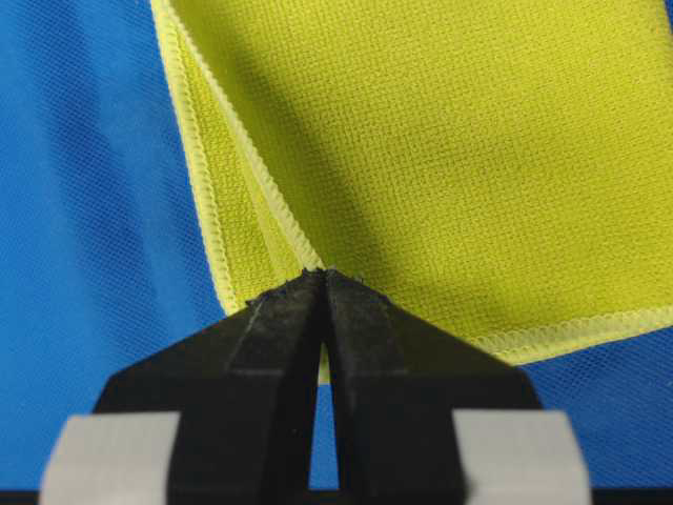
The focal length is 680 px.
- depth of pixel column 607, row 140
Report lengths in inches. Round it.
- About 7 in
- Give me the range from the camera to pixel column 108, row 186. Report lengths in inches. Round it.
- About 9 in
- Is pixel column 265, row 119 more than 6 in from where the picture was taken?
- Yes
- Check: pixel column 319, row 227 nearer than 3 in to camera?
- No
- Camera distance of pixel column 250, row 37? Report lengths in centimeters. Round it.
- About 19 cm
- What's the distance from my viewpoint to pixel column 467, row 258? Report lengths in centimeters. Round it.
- About 18 cm
